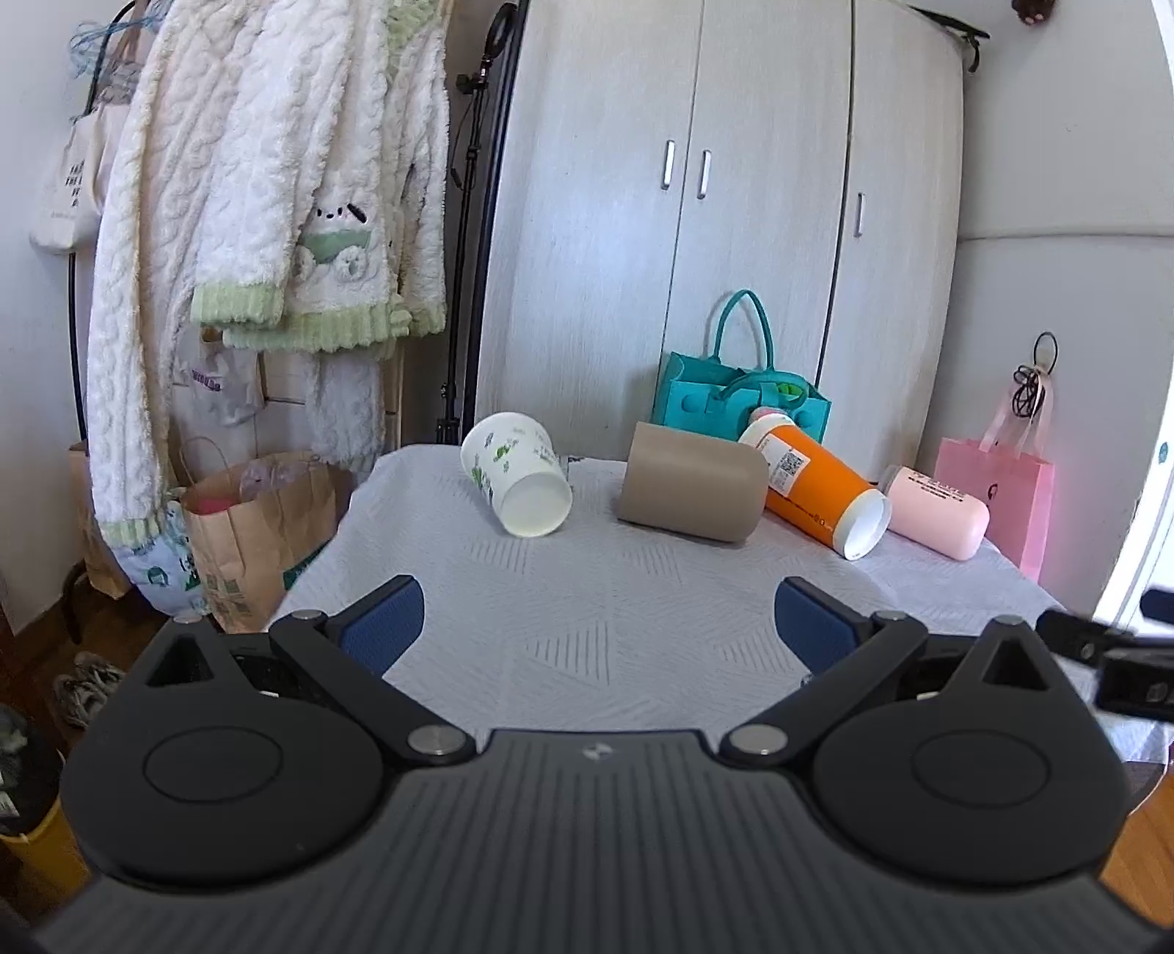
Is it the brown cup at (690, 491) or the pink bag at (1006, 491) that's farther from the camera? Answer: pink bag
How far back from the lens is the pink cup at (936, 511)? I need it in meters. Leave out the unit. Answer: 0.420
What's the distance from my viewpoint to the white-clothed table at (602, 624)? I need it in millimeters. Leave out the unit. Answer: 287
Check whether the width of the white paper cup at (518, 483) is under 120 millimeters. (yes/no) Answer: Yes
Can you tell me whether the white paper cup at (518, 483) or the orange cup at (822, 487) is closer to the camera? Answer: white paper cup
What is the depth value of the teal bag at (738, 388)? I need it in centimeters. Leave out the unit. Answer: 85.4
